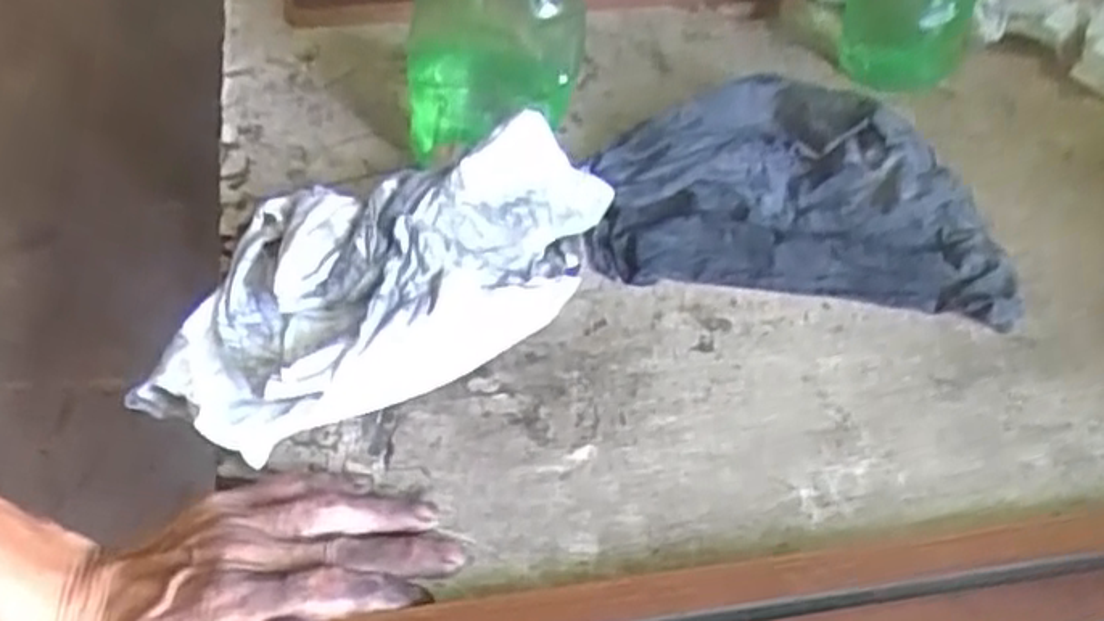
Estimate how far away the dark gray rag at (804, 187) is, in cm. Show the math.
Endpoints: (587, 240), (1020, 295)
Physical size: about 26.7 cm
Size in pixels = sqrt((1020 - 587)^2 + (295 - 240)^2) = 436 px
Focal length: about 1010 px
Distance = focal length * physical size / size in pixels = 1010 * 26.7 / 436 = 61.9 cm
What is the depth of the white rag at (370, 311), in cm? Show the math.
Endpoints: (125, 406), (611, 185)
Physical size: about 28.4 cm
Size in pixels = sqrt((611 - 125)^2 + (406 - 185)^2) = 534 px
Distance = focal length * physical size / size in pixels = 1010 * 28.4 / 534 = 53.7 cm
